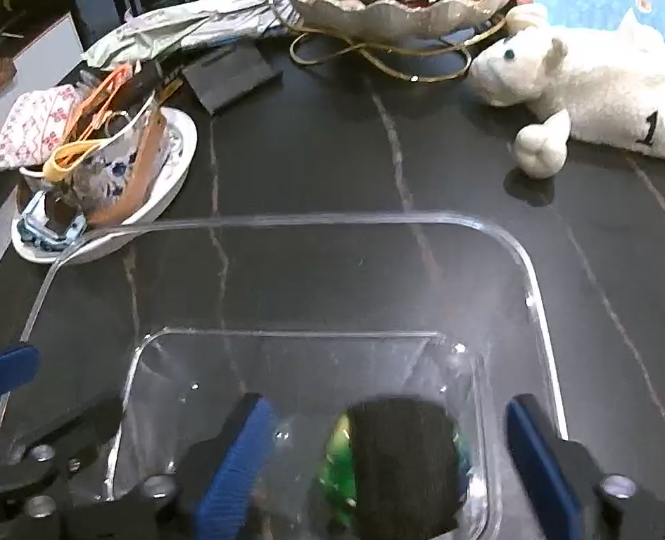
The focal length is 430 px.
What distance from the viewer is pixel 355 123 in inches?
15.91

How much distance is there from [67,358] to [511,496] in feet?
0.823

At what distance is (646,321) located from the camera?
0.791 feet

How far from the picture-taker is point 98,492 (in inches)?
8.41

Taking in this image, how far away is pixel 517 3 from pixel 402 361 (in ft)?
1.449

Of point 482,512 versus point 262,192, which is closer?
point 482,512

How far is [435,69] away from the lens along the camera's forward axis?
1.516 ft

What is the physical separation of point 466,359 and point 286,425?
0.113 m

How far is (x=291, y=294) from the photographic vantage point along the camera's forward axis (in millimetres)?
248

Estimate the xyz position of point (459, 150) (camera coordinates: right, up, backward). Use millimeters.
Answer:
(112, 109, -365)

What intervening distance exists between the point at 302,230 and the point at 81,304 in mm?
133

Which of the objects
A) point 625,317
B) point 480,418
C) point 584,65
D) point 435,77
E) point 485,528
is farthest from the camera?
point 435,77

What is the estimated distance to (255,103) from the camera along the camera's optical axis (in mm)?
449

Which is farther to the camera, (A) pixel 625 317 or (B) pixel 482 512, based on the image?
(A) pixel 625 317

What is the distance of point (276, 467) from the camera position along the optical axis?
0.219m

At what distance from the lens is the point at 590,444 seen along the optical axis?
20.1 centimetres

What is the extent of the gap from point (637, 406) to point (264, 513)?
22.9 cm

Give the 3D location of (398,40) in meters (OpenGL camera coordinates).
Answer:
(0.063, 0.243, -0.406)

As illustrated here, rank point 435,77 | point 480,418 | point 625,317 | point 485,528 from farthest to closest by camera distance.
point 435,77, point 625,317, point 480,418, point 485,528

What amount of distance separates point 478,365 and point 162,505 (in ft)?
0.690

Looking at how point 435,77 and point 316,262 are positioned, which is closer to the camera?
point 316,262

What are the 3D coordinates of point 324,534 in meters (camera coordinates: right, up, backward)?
(-0.008, -0.136, -0.194)

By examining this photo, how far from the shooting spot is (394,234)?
0.654 feet
